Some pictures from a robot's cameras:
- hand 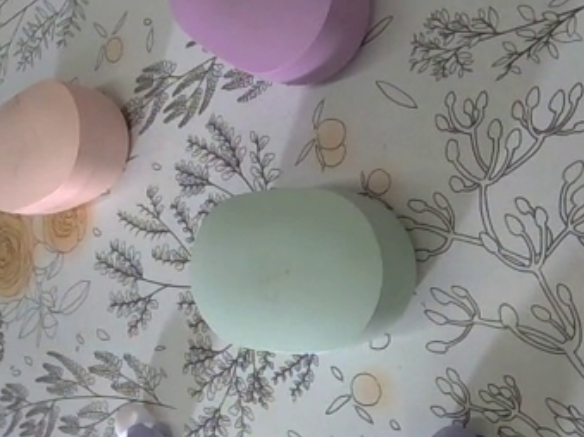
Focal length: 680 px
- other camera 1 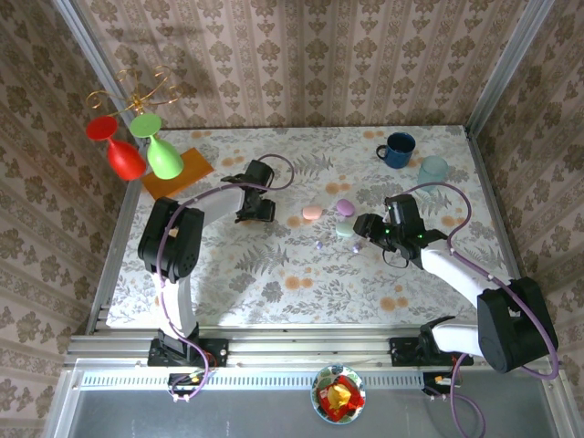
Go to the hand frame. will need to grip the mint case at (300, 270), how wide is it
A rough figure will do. 0.04 meters
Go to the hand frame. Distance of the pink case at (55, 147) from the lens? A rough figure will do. 0.22 meters
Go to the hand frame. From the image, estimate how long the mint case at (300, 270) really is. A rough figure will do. 0.06 meters
